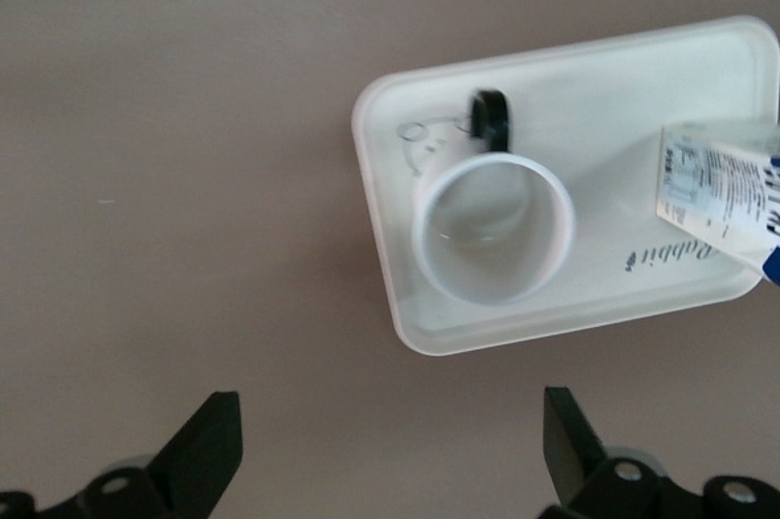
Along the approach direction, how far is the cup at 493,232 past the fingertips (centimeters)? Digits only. 23.3
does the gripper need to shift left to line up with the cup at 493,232 no
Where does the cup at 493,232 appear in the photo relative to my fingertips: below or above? above
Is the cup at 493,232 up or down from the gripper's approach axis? up
